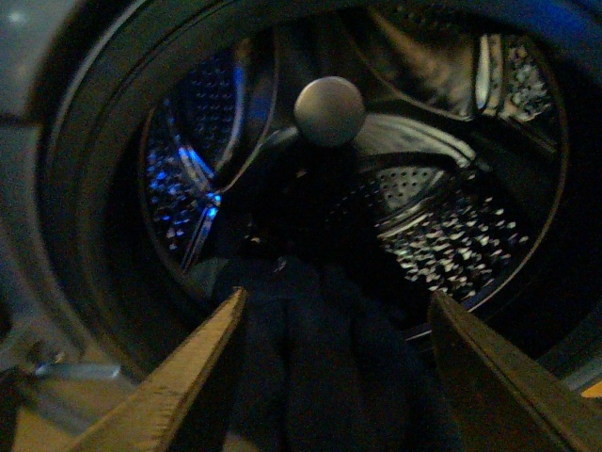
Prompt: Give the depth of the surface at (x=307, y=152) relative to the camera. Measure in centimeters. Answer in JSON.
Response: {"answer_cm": 63.2}

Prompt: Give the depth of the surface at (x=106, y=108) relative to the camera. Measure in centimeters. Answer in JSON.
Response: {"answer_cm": 17.2}

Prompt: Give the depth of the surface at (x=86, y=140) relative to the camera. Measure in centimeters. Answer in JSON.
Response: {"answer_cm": 17.8}

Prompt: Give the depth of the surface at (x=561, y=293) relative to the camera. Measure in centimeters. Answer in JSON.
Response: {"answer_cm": 28.2}

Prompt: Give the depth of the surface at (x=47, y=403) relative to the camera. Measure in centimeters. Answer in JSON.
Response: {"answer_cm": 27.9}

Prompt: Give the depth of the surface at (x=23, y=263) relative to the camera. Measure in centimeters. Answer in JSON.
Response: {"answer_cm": 21.5}

